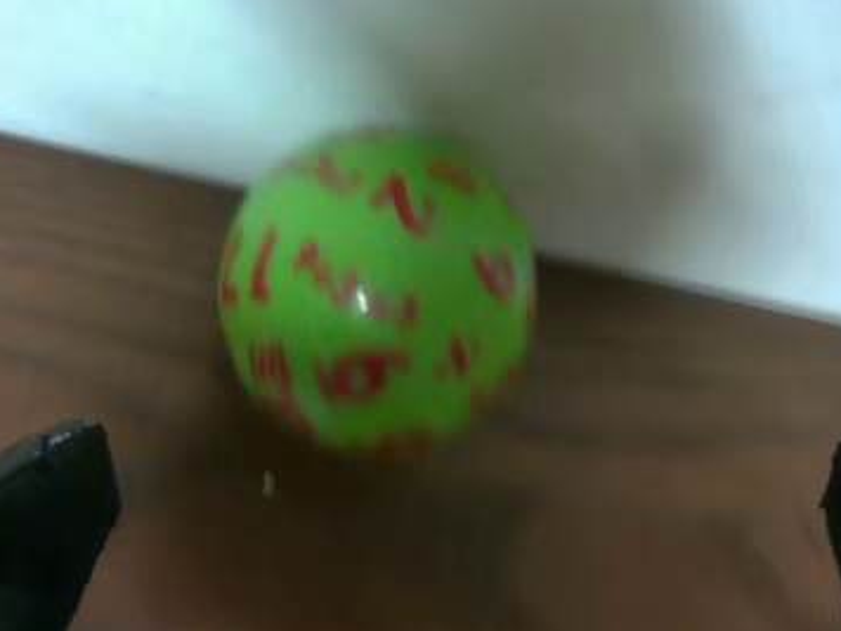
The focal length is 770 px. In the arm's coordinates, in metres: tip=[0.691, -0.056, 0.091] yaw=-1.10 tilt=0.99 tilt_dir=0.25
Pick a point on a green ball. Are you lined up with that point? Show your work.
Green ball: at (379, 251)
Going straight down, the gripper lands at: (331, 568)
Gap right in the picture ≈ -0.008 m (measured in the arm's xy plane; from this camera angle, the point appears right of the landing spot)
Gap up in the picture ≈ 0.044 m
Picture right, in the arm's axes = (cos(yaw), sin(yaw)) = (cos(-1.10), sin(-1.10)) = (0.454, -0.891)
Picture up, in the arm's axes = (-sin(yaw), cos(yaw)) = (0.891, 0.454)
Move = gap right × picture right + gap up × picture up = -0.008 × (0.454, -0.891) + 0.044 × (0.891, 0.454) = (0.036, 0.027) m
New position = tip + move = (0.691, -0.056) + (0.036, 0.027) = (0.727, -0.029) m
Distance to move = √(0.036² + 0.027²) = 0.045 m
Lined up (within 0.02 m)? 0.045 ≥ 0.02, so no
